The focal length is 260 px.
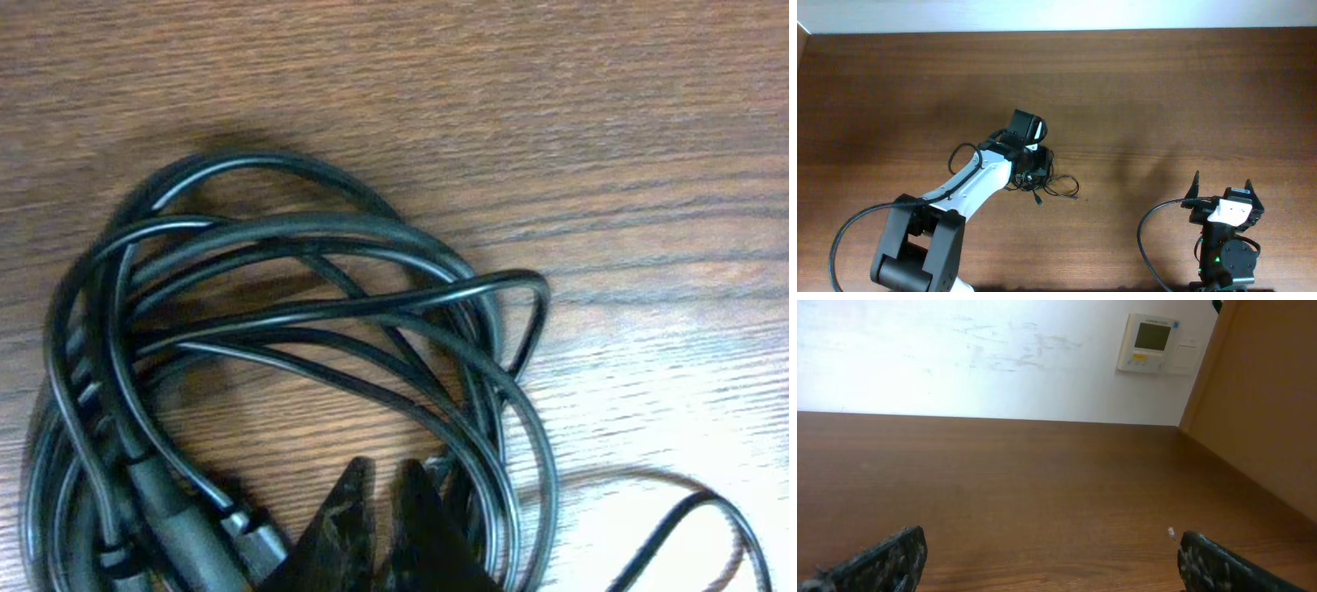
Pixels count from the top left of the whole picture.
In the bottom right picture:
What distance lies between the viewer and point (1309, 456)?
0.47 m

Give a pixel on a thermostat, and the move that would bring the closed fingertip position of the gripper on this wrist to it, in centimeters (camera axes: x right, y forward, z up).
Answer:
(1152, 342), offset (23.2, 52.6, 27.7)

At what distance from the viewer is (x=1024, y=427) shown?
0.60m

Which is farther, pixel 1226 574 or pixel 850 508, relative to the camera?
pixel 850 508

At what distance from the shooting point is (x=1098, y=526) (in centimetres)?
35.9

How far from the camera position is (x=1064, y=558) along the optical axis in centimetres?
30.4

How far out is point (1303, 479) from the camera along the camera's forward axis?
481 mm

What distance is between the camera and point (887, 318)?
0.48 metres

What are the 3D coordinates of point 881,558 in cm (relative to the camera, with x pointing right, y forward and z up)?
(-4.7, 7.1, -3.1)

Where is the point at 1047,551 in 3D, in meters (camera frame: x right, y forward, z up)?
(-0.008, 0.309, -0.126)

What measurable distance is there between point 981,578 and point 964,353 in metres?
0.43

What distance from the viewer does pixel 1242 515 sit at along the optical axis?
0.43 meters

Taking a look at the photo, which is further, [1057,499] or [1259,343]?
[1259,343]

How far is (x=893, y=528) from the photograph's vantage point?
0.30 meters

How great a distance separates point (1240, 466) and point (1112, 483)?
34.7 centimetres

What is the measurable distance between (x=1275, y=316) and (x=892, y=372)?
783mm

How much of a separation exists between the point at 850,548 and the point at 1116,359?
23.23 inches

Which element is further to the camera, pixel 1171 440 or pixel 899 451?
pixel 1171 440
